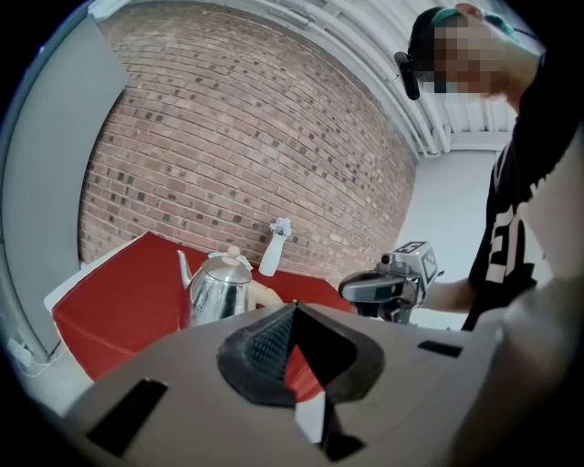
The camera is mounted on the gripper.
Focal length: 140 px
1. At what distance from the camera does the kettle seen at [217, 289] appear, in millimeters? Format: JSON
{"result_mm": 211}
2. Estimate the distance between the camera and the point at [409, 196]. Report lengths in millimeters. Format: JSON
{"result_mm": 1403}
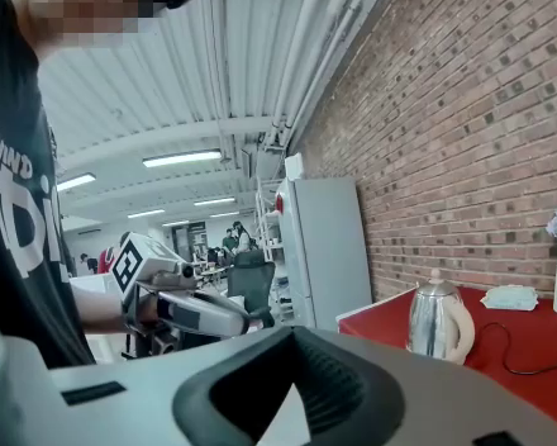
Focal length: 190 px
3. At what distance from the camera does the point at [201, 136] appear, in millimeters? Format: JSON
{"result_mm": 2585}
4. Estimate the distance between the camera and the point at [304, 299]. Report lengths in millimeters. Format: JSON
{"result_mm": 1279}
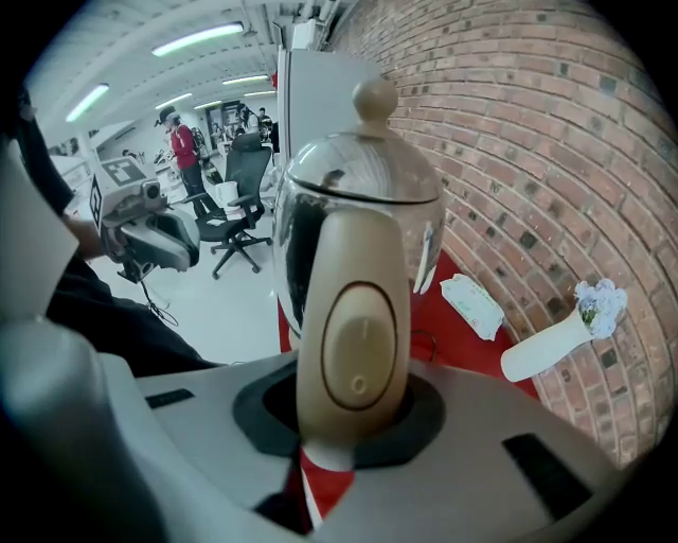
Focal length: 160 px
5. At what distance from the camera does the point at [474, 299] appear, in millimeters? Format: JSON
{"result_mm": 352}
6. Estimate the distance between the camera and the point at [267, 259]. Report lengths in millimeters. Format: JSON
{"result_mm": 1452}
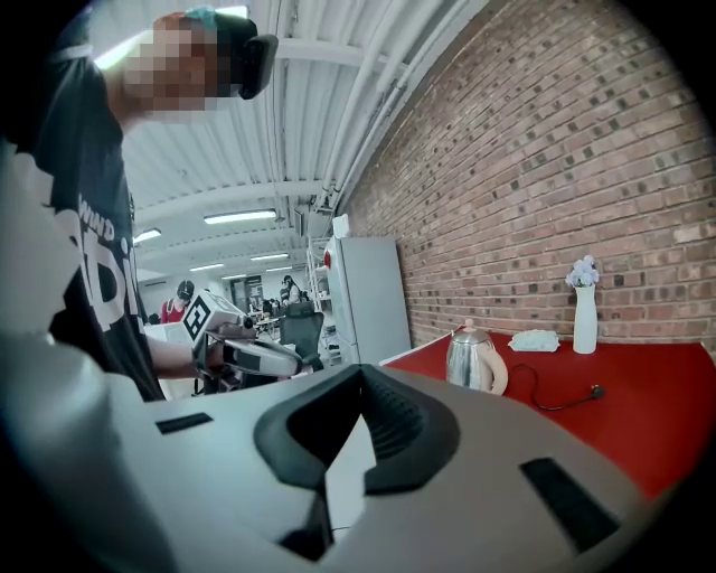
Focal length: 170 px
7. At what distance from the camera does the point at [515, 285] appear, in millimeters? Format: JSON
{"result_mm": 640}
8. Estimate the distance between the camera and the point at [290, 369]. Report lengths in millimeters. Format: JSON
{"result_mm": 187}
